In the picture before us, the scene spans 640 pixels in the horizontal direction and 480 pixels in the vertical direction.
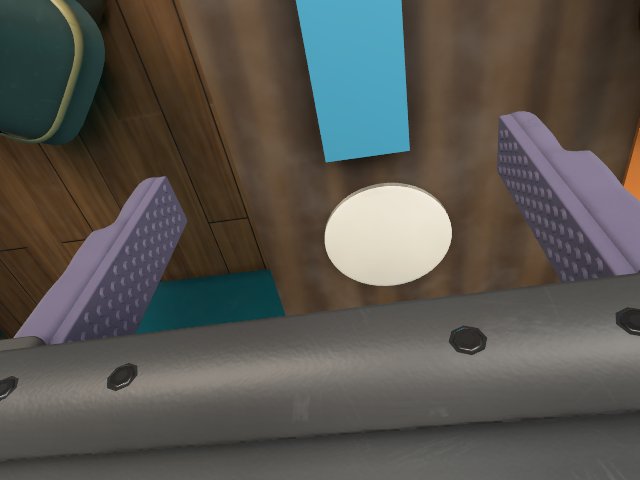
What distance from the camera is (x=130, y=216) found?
0.441 ft

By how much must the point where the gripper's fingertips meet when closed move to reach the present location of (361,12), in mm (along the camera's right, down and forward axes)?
(21, -110, 108)

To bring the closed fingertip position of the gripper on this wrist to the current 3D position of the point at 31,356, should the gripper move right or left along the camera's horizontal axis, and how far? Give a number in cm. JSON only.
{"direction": "left", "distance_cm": 5.1}

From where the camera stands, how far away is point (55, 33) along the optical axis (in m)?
0.800

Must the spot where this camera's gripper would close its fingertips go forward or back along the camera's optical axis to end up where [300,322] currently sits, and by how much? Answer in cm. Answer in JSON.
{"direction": "back", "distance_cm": 8.3}

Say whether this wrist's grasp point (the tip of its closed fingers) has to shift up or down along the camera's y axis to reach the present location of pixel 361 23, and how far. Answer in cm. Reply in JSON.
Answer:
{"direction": "up", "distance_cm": 10.6}

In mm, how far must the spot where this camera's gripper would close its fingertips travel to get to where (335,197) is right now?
217

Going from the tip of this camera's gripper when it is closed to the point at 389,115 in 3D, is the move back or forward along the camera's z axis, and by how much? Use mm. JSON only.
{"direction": "forward", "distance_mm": 145}

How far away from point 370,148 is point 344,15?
88 mm

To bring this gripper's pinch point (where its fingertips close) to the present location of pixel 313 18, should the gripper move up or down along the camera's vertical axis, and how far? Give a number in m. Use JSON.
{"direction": "up", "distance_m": 0.108}

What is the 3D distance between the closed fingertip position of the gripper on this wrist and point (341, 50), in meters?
0.154

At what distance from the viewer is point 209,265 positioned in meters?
1.521

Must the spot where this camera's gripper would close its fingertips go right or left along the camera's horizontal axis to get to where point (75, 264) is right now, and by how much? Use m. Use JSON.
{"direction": "left", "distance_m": 0.069}

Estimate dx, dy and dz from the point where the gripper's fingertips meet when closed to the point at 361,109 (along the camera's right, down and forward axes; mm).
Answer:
(25, -64, 144)

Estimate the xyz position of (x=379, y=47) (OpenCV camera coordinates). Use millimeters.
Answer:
(36, -118, 270)

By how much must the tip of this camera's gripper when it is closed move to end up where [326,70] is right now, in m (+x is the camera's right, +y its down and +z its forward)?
(0.001, -0.084, 0.129)

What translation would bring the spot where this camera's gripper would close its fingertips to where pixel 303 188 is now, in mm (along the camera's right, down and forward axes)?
(-16, -19, 212)

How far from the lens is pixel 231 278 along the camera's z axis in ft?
4.982

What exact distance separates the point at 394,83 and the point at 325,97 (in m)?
0.045
